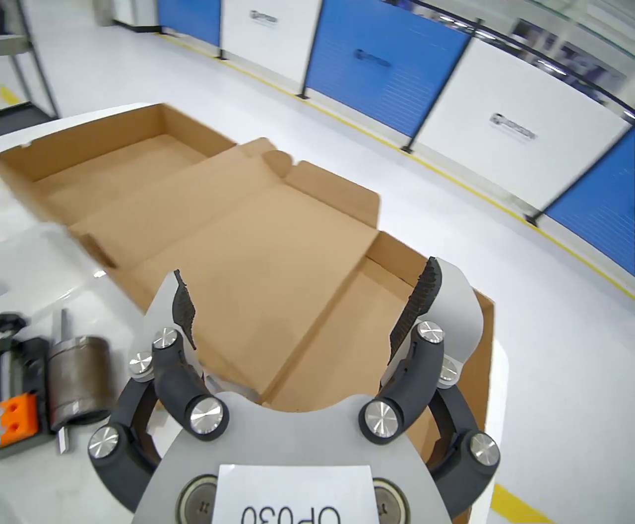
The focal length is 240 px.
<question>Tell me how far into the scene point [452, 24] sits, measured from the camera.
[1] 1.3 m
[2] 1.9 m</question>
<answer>[2]</answer>
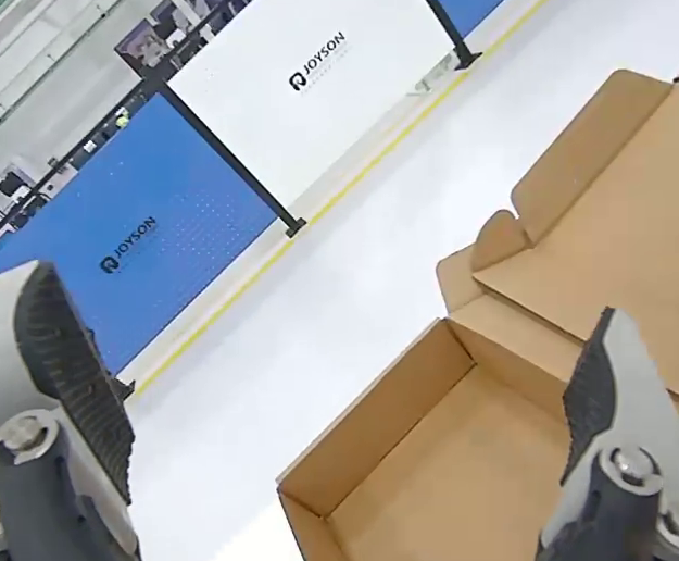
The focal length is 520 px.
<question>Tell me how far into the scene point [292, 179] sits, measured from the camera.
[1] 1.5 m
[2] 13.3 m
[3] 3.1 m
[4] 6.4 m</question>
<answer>[3]</answer>
